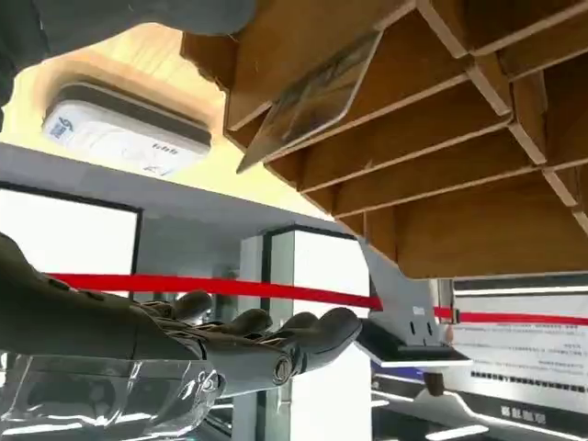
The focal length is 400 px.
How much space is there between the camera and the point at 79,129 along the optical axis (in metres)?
0.293

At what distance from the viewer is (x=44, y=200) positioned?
9.089 feet

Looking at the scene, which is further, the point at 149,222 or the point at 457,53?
the point at 149,222

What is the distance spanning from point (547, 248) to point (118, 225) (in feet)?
10.628

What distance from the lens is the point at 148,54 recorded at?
264mm

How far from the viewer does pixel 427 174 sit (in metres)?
0.180

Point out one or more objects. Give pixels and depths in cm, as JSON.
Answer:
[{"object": "card", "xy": [310, 102], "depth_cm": 12.9}, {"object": "sensor", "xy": [120, 129], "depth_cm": 29.3}]

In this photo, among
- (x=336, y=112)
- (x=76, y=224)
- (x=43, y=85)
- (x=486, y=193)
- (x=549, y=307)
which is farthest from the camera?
(x=549, y=307)

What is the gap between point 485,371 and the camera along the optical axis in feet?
20.479

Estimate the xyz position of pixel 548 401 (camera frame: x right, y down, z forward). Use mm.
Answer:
(3404, 2428, 5601)

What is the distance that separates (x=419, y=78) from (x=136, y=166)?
11.73 inches

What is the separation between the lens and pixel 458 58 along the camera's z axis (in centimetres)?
12.9

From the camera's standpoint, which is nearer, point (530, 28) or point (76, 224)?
point (530, 28)

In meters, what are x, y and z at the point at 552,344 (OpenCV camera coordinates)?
(3.556, 1.712, 5.780)

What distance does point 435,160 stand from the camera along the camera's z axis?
0.179m

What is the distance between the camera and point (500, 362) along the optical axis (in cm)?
615.7

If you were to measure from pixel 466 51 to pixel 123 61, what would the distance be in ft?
0.763

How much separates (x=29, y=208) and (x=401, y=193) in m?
3.187
